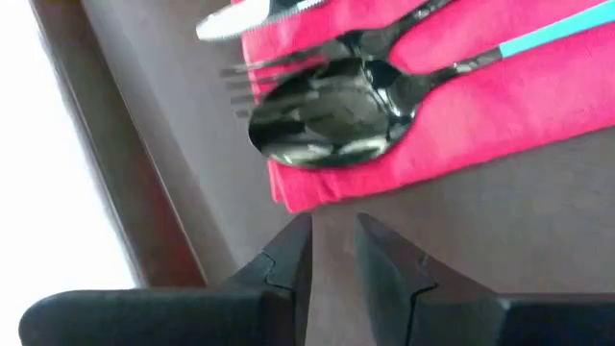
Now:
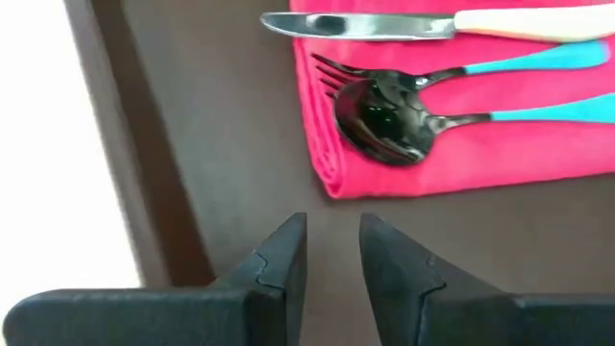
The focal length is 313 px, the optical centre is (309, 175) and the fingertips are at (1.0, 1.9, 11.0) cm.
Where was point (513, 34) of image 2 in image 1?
out of view
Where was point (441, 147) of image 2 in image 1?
[425, 117]
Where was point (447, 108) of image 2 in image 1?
[433, 58]
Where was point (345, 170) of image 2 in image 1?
[284, 189]
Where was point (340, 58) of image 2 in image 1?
[280, 46]
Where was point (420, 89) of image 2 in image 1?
[389, 46]
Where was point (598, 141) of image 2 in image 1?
out of view
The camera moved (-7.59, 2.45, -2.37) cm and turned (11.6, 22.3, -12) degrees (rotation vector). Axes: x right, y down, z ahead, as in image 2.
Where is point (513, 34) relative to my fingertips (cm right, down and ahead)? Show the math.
Same point in image 1: out of view, so can't triangulate
Depth: about 17.7 cm
Right of the camera: about 11.7 cm
Down from the camera: about -8.1 cm
Offset = (right, down, depth) - fingertips = (11.7, -8.1, 17.7) - (1.0, 1.9, 11.0) = (10.7, -10.0, 6.7) cm
Would the fingertips close on that exact spot? no
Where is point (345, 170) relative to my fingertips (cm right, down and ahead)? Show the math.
Same point in image 1: (284, 189)
Lens distortion: small
With the camera's turn undone = (284, 189) rotated by (-11.6, -22.3, 12) degrees = (138, 239)
Shift in x = 138 - 345 = -207 px
Pixels from centre = 138 - 309 = -171 px
Depth = (focal length * move right - pixels from centre * move ahead) / shift = (313 * (-7.59) - (-171) * (-2.37)) / (-207) = (-2375.67 - 405.27) / (-207) = -2780.94 / (-207) = 13.4 cm
Right of the camera = (x - centre x) * depth / focal length = (345 - 309) * 13.4 / 313 = 1.5 cm
Down from the camera = (y - centre y) * depth / focal length = (170 - 175) * 13.4 / 313 = -0.2 cm
Offset = (right, down, depth) - fingertips = (1.5, -0.2, 13.4) - (1.0, 1.9, 11.0) = (0.5, -2.1, 2.4) cm
Would the fingertips close on that exact spot? no
